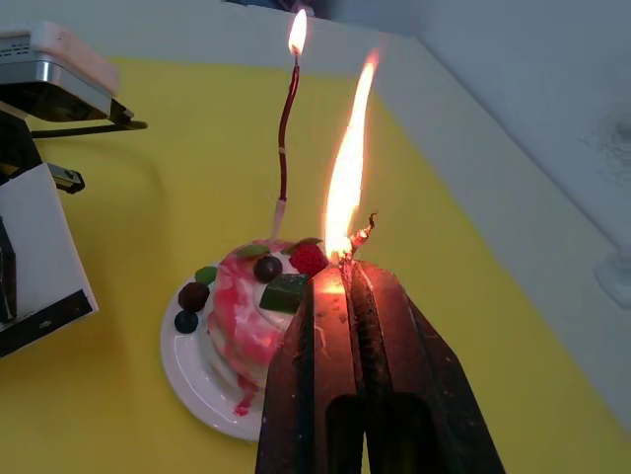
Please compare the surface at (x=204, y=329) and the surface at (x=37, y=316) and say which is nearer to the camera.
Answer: surface at (x=37, y=316)
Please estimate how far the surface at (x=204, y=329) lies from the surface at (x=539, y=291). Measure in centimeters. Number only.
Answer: 34.9
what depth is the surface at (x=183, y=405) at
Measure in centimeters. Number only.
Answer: 22.5
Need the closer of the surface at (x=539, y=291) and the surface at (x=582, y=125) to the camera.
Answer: surface at (x=539, y=291)
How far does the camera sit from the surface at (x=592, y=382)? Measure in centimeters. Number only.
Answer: 34.5
